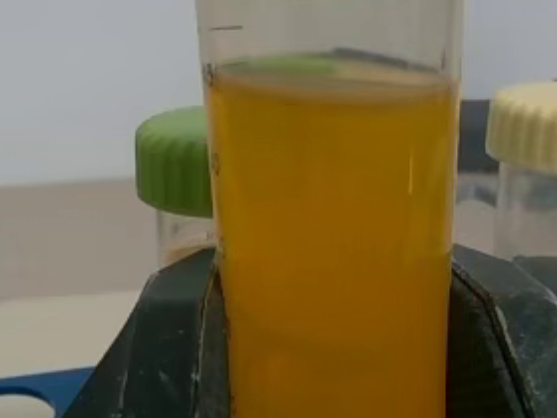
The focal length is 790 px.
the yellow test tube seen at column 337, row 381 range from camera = 3.2 inches.
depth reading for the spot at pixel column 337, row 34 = 2.9 inches.
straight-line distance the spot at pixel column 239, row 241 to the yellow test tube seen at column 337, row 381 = 0.7 inches.
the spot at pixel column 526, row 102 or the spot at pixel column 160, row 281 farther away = The spot at pixel column 526, row 102.
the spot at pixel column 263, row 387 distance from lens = 3.3 inches.
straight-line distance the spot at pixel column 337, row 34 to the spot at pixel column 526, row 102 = 3.3 inches.
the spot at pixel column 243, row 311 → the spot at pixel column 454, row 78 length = 1.3 inches.
